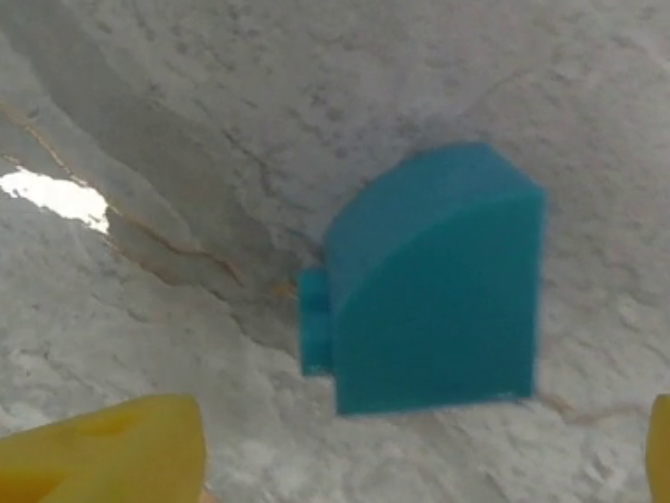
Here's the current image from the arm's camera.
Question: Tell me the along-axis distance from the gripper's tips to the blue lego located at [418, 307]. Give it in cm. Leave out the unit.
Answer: 0.7

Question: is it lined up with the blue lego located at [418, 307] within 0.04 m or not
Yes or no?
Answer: yes

